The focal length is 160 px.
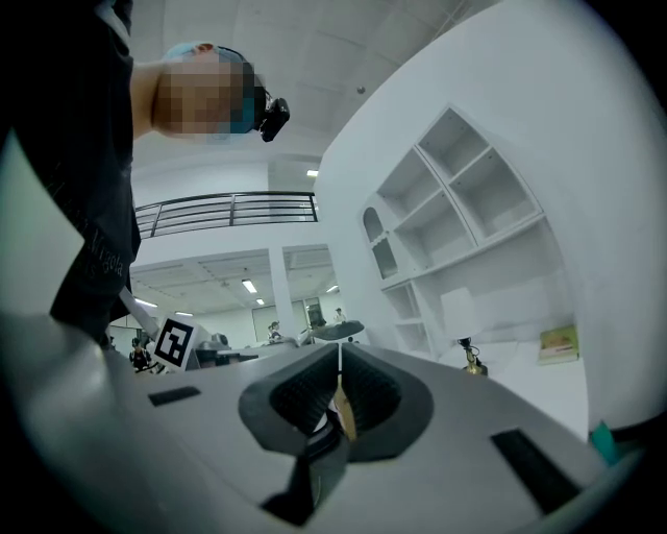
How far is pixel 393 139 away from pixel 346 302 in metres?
1.98

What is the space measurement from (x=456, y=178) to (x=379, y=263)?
2.250 ft

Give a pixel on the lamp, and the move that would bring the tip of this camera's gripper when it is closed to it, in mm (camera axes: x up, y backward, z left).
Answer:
(463, 319), offset (-148, -355, -465)

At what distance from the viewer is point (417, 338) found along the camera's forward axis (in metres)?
1.02

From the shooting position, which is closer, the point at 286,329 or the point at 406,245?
the point at 406,245

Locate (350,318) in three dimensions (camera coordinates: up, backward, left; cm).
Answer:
(-75.8, -211.5, -19.6)

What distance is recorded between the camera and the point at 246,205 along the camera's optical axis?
266.9cm

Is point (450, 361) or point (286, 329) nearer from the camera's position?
point (450, 361)

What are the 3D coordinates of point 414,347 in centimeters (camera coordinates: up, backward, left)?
(-60.0, -98.3, -55.6)

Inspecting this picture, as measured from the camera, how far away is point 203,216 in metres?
2.26

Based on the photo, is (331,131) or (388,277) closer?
(388,277)

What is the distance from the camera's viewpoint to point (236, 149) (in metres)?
2.95

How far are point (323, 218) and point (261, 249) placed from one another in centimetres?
119.8

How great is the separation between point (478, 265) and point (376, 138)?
1.39 metres

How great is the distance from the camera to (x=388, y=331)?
1.40 meters

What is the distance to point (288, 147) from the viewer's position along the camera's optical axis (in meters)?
3.39

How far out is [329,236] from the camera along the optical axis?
256.0 centimetres

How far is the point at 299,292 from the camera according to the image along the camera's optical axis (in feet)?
13.66
